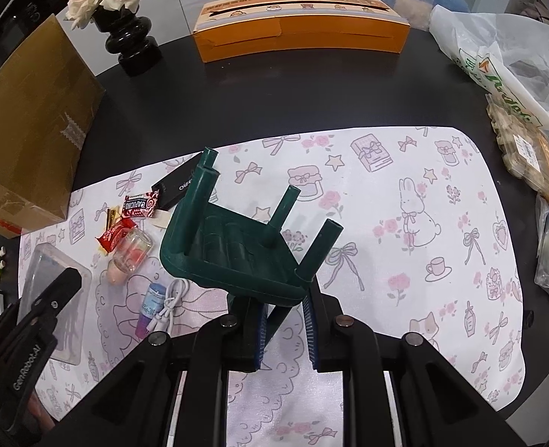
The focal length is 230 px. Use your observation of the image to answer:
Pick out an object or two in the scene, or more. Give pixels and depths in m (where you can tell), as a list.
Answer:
- small green toy stool (237, 257)
- white cable (171, 303)
- blue tube (150, 306): 0.181 m
- small glass jar (131, 256)

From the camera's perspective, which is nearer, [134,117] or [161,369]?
[161,369]

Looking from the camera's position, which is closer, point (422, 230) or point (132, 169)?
point (422, 230)

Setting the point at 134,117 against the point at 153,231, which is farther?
the point at 134,117

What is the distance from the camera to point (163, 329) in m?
0.187

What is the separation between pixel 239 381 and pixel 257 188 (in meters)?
0.185

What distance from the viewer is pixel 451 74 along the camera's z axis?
0.269 metres

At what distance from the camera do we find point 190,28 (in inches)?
12.82

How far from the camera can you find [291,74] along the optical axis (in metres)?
0.270

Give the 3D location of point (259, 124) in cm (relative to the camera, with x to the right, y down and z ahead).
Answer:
(-1.8, -11.1, 24.6)

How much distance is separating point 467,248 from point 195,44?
531 mm

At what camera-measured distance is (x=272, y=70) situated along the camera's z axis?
275mm

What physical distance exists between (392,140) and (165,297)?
11.41 inches

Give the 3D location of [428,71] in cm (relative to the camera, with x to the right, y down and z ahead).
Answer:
(26.3, -26.2, 26.9)

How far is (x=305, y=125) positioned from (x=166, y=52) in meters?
0.345

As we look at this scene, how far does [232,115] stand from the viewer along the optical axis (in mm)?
254

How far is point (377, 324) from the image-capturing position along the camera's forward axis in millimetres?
179

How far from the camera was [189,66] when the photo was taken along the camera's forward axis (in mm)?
298
